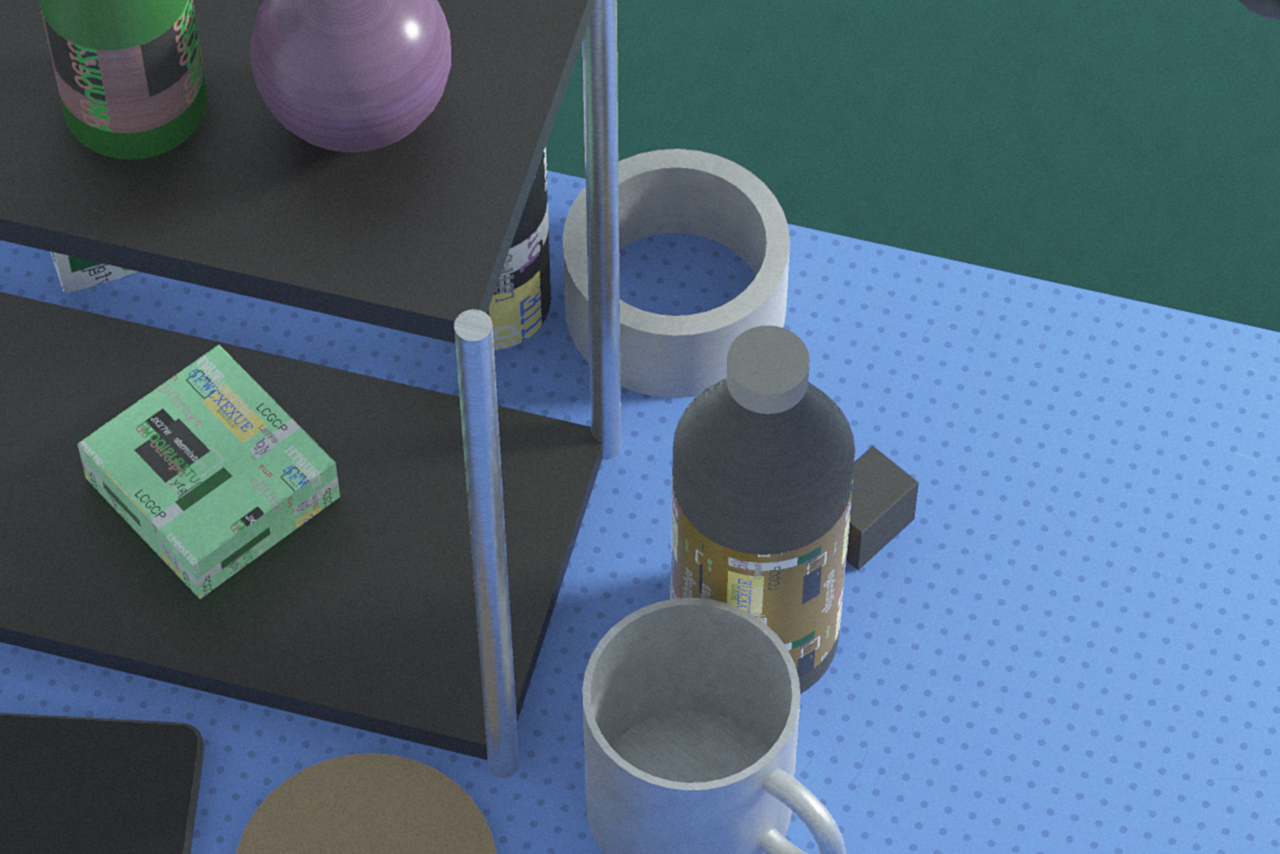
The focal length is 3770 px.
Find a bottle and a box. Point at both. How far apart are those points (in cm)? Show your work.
Bottle: pixel (766, 497), depth: about 139.2 cm
Box: pixel (209, 470), depth: about 152.7 cm
Difference in the image plane: about 22.1 cm
Depth difference = 152.7 - 139.2 = 13.5 cm
Straight-line distance = sqrt(difference in the image plane^2 + depth difference^2) = sqrt(22.1^2 + 13.5^2) = 25.9 cm
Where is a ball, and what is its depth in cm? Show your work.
Pixel: (351, 68)
Edge pixels: (254, 76), (447, 76)
Span in the image = 447 - 254 = 193 px
Actual span: about 6.3 cm
Distance = focal length * actual span / span in the image = 3770 * 6.3 / 193 = 123.1 cm
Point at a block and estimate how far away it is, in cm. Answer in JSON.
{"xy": [878, 505], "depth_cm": 153.1}
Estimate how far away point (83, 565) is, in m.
1.54
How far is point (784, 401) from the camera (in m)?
1.36
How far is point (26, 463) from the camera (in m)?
1.56
